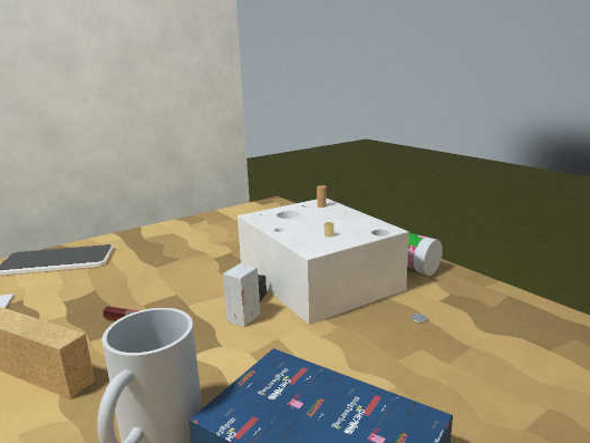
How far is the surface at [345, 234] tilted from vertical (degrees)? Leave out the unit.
90

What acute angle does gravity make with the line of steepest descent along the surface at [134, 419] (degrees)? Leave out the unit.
0

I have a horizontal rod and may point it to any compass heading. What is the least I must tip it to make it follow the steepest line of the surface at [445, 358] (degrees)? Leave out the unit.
0

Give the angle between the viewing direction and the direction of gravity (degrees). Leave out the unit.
71

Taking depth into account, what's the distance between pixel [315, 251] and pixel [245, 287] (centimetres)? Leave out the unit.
8.6

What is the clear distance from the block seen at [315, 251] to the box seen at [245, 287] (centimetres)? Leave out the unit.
3.6

